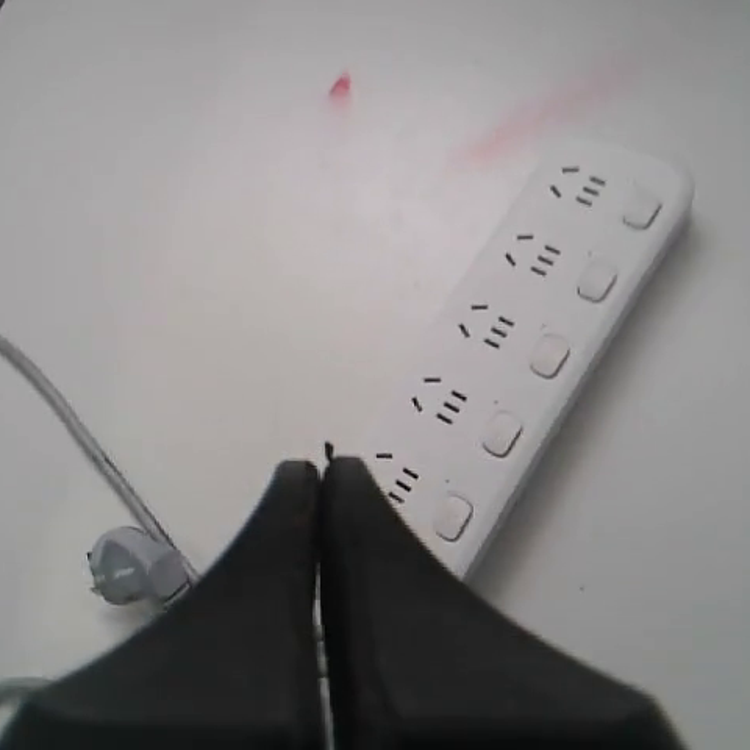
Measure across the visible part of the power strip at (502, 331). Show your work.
Physical size ≈ 6.8 cm
Endpoints: (450, 300), (583, 380)
Size in pixels = sqrt((583 - 450)^2 + (380 - 300)^2) = 155 px
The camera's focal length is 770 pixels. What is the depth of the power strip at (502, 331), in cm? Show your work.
Depth = focal length * physical size / size in pixels = 770 * 6.8 / 155 = 33.8 cm
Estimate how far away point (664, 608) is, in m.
0.321
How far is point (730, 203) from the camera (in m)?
0.374
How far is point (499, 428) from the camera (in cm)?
33.3
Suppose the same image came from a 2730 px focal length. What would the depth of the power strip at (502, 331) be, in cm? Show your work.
Depth = focal length * physical size / size in pixels = 2730 * 6.8 / 155 = 119.8 cm
